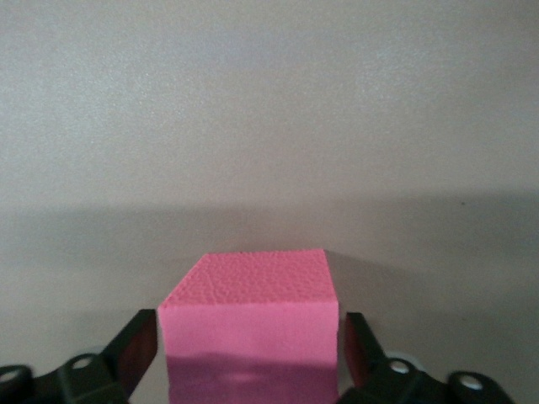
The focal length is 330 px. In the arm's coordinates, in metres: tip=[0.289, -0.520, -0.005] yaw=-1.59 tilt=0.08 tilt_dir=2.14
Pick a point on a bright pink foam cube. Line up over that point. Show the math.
Bright pink foam cube: pixel (249, 321)
Going straight down, the gripper lands at: (251, 328)
Gap right in the picture ≈ 0.006 m
Gap up in the picture ≈ 0.030 m
Picture right, in the arm's axes = (cos(yaw), sin(yaw)) = (cos(-1.59), sin(-1.59)) = (-0.019, -1.000)
Picture up, in the arm's axes = (-sin(yaw), cos(yaw)) = (1.000, -0.019)
Move = gap right × picture right + gap up × picture up = 0.006 × (-0.019, -1.000) + 0.030 × (1.000, -0.019) = (0.030, -0.007) m
New position = tip + move = (0.289, -0.520) + (0.030, -0.007) = (0.319, -0.527) m
Length of the move = √(0.030² + (-0.007)²) = 0.031 m
Lined up to begin with (within 0.02 m)? 0.031 ≥ 0.02, so no
